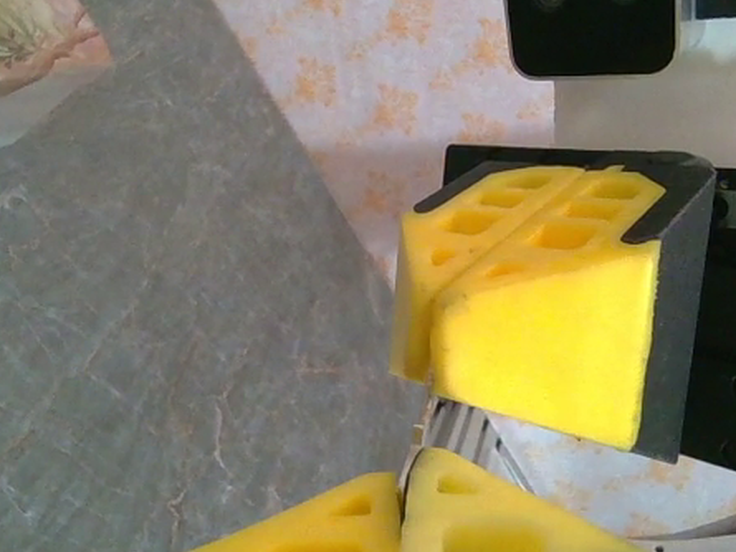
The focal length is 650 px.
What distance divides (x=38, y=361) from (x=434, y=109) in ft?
1.505

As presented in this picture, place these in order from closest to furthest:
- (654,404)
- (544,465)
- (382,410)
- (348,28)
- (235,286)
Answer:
1. (654,404)
2. (235,286)
3. (382,410)
4. (348,28)
5. (544,465)

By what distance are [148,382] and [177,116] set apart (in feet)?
0.775

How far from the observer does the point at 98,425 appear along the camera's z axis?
1.148ft

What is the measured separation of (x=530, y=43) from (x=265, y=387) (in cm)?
36.2

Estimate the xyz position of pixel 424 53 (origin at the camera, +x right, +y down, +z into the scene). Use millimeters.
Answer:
(57, -227, 651)

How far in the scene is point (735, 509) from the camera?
0.702 metres

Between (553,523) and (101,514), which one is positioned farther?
(101,514)

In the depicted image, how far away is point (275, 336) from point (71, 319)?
0.562 feet

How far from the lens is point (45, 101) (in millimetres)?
336

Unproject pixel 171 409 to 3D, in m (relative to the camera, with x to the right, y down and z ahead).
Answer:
(-0.117, 0.079, 0.394)

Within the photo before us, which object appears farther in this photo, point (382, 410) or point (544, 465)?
point (544, 465)

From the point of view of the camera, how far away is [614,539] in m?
0.068

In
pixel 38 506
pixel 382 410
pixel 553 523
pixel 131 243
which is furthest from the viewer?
pixel 382 410

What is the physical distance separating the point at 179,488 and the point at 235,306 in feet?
0.481

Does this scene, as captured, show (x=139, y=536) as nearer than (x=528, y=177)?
No

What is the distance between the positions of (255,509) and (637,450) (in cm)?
34.9

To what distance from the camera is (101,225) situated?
410mm

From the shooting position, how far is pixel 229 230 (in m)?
0.515

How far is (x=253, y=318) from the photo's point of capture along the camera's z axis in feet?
1.623

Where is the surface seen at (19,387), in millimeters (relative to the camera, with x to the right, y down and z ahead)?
(-169, 54, 323)

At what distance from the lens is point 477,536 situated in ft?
0.236

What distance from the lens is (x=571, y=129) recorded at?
17.1 centimetres
